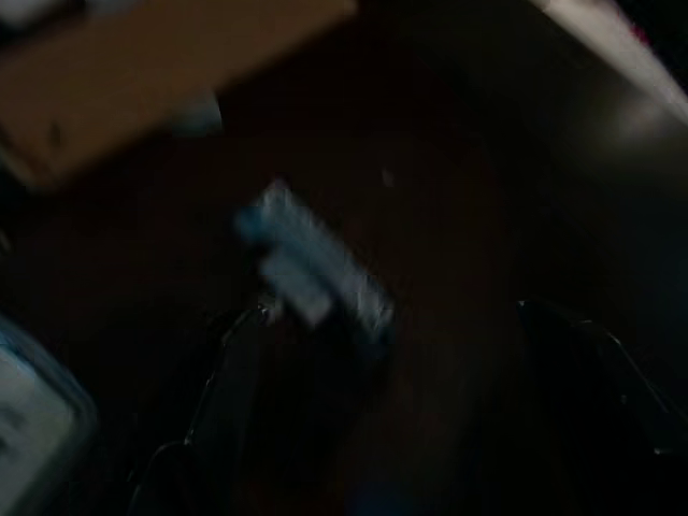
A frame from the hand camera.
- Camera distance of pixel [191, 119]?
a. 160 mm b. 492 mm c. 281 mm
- a
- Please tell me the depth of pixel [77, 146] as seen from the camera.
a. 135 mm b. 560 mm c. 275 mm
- a
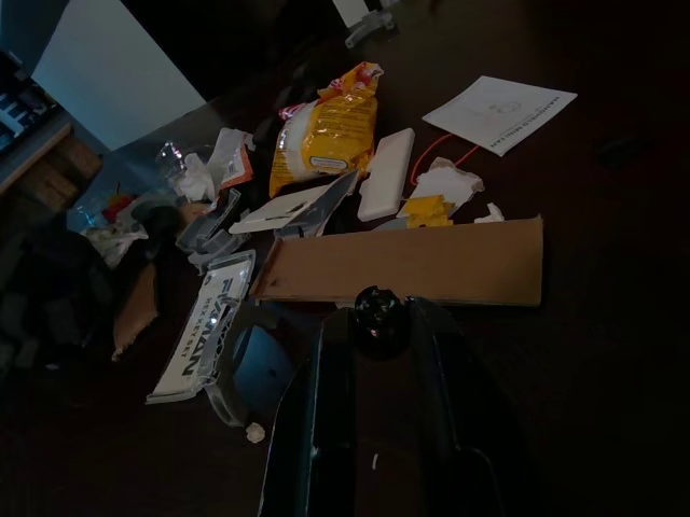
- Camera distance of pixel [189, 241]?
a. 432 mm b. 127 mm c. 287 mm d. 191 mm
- a
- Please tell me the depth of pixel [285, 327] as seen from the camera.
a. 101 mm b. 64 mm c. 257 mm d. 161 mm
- c
